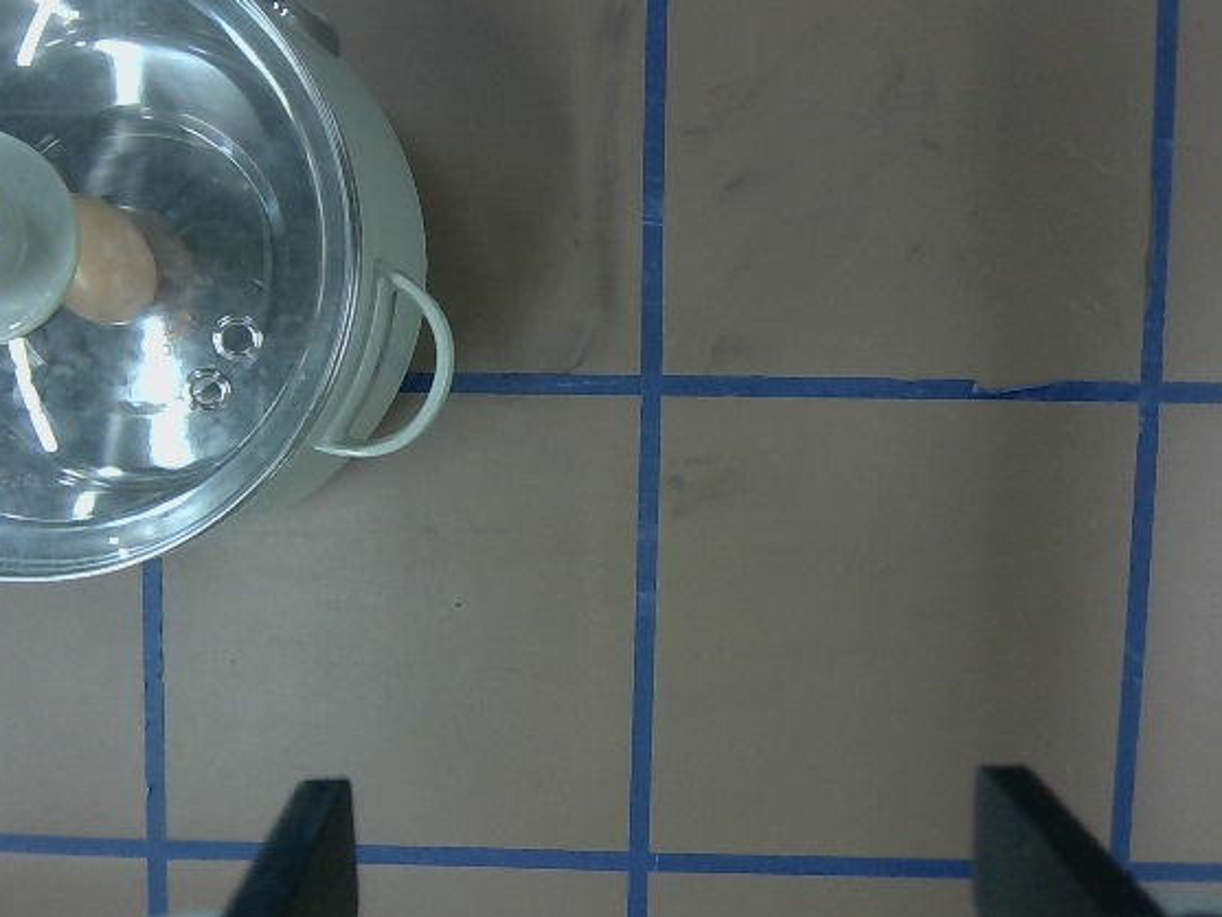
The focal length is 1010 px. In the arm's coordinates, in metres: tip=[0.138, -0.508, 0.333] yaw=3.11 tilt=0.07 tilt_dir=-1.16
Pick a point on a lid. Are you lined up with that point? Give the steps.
Lid: pixel (51, 23)
Going straight down, the gripper lands at: (630, 521)
Gap right in the picture: about -0.226 m
Gap up in the picture: about 0.214 m
Picture right, in the arm's axes = (cos(yaw), sin(yaw)) = (cos(3.11), sin(3.11)) = (-1.000, 0.032)
Picture up, in the arm's axes = (-sin(yaw), cos(yaw)) = (-0.032, -1.000)
Move = gap right * picture right + gap up * picture up = -0.226 * (-1.000, 0.032) + 0.214 * (-0.032, -1.000) = (0.219, -0.221) m
Target = tip + move = (0.138, -0.508) + (0.219, -0.221) = (0.357, -0.729) m
Length of the move = sqrt(0.219^2 + (-0.221)^2) = 0.311 m
Lined up (within 0.02 m)? 0.311 >= 0.02, so no
